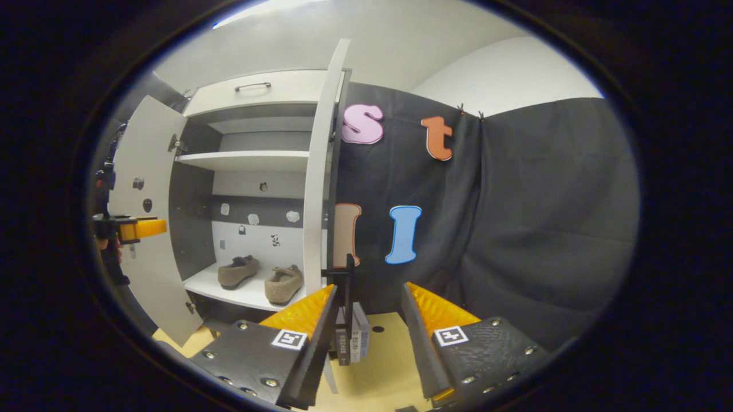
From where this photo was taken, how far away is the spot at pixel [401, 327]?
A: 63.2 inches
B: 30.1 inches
B
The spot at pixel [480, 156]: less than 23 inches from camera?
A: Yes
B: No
B
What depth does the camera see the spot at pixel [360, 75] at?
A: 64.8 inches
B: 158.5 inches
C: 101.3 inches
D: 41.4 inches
A
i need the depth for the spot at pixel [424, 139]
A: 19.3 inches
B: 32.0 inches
B
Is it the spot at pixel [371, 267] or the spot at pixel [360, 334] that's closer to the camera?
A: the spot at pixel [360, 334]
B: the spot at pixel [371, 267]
A
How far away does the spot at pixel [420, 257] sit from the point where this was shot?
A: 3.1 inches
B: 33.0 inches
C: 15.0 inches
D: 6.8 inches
B
